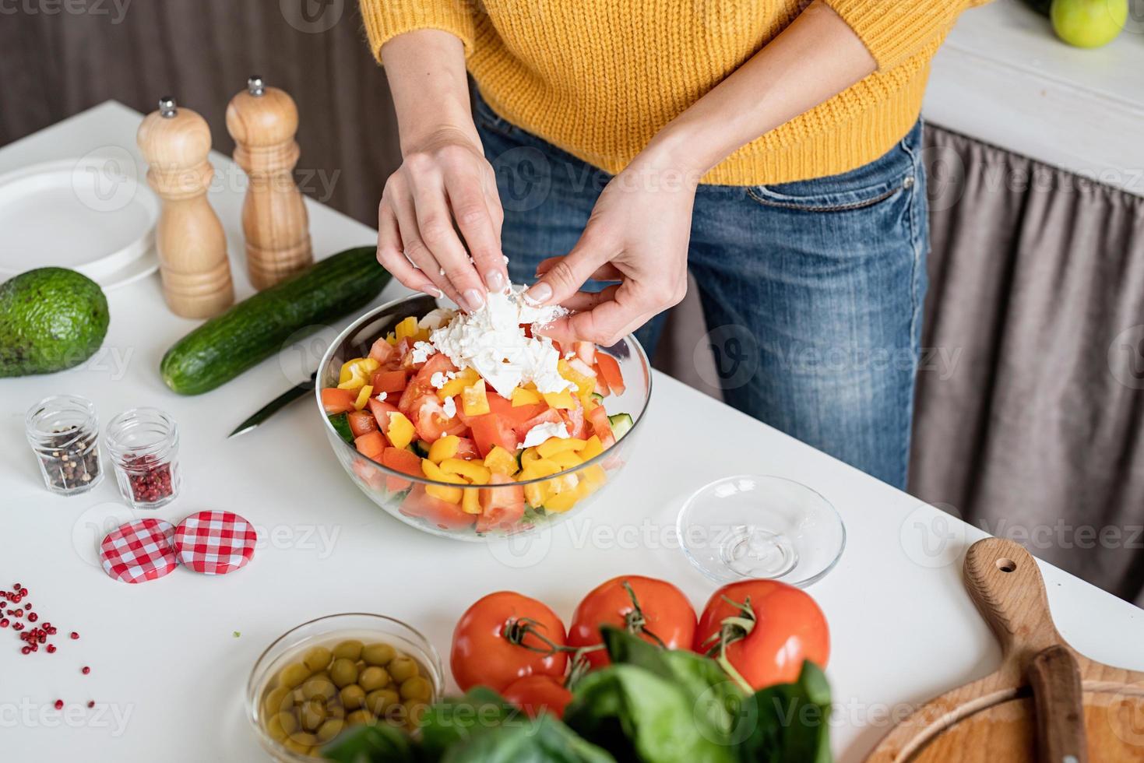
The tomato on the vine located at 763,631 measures 82 mm across.
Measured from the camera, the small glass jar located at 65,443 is 1146 mm away.
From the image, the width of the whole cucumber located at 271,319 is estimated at 45 mm.
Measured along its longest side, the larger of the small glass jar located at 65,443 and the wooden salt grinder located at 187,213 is the wooden salt grinder.
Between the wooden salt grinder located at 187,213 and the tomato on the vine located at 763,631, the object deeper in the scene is the wooden salt grinder.
